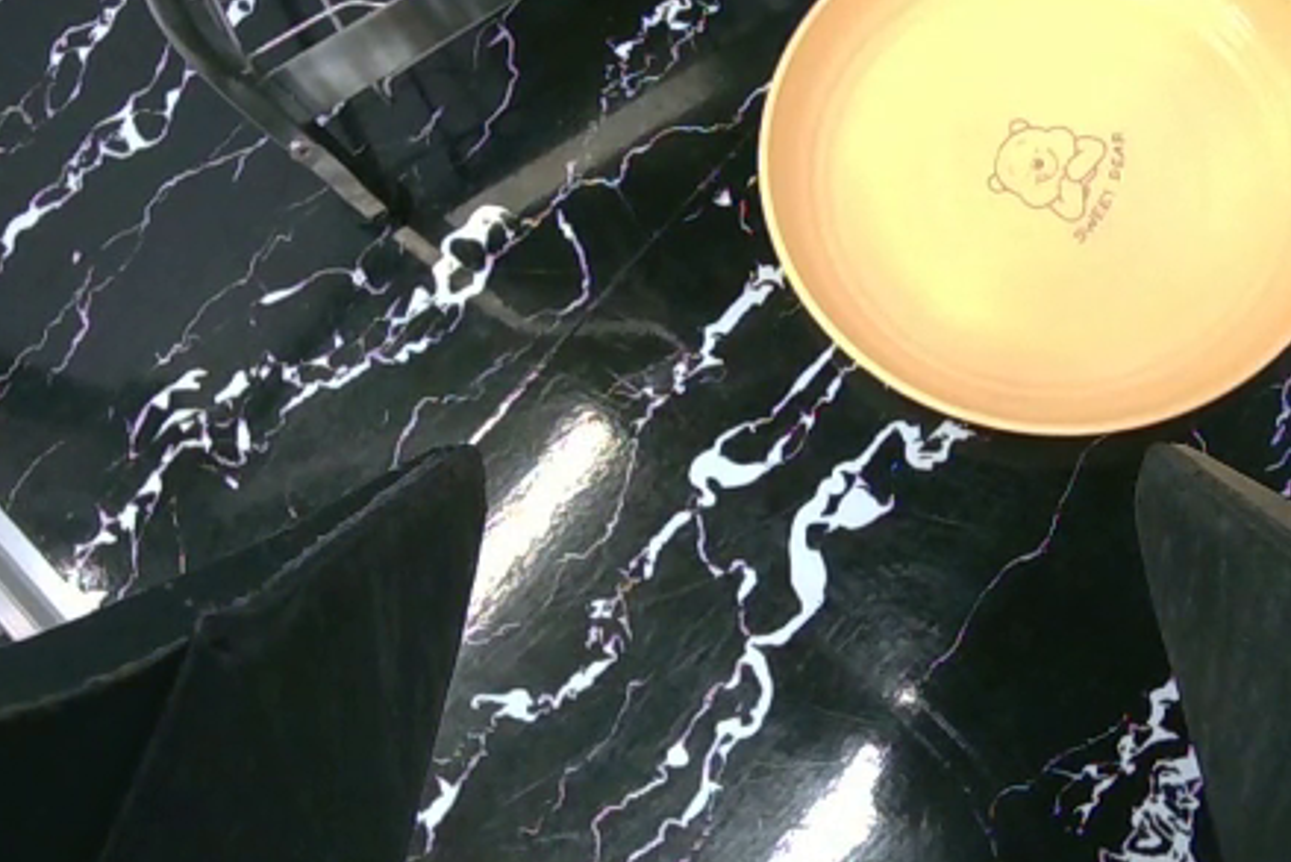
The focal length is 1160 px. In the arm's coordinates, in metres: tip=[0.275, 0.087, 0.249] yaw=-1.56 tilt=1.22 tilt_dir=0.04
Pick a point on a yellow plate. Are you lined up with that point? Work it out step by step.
Yellow plate: at (1060, 151)
Where the gripper would land, going straight down: (883, 631)
Gap right in the image ≈ 0.068 m
Gap up in the image ≈ 0.163 m
Image right, in the arm's axes = (cos(yaw), sin(yaw)) = (cos(-1.56), sin(-1.56)) = (0.011, -1.000)
Image up, in the arm's axes = (-sin(yaw), cos(yaw)) = (1.000, 0.011)
Move = gap right * image right + gap up * image up = 0.068 * (0.011, -1.000) + 0.163 * (1.000, 0.011) = (0.164, -0.066) m
Target = tip + move = (0.275, 0.087) + (0.164, -0.066) = (0.439, 0.021) m
Distance to move = sqrt(0.164^2 + (-0.066)^2) = 0.177 m
Lined up (within 0.02 m)? 0.177 >= 0.02, so no
